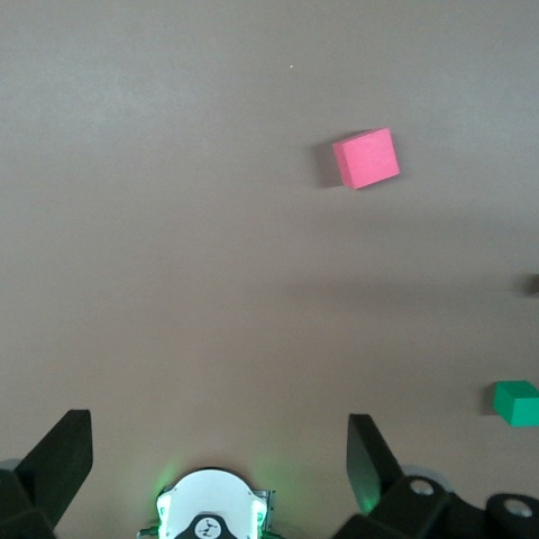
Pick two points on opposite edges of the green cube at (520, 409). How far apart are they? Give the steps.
Actual size ≈ 6.9 cm
Edges: (520, 381), (520, 426)
Size in the image = 426 - 381 = 45 px
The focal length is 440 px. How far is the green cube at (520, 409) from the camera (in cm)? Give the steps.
Distance from the camera = focal length × actual size / size in the image = 440 × 6.9 / 45 = 67.5 cm
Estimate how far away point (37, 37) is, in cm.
55.3
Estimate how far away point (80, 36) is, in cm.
55.3
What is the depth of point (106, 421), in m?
0.710
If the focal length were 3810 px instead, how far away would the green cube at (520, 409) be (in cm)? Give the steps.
Distance from the camera = focal length × actual size / size in the image = 3810 × 6.9 / 45 = 584.2 cm
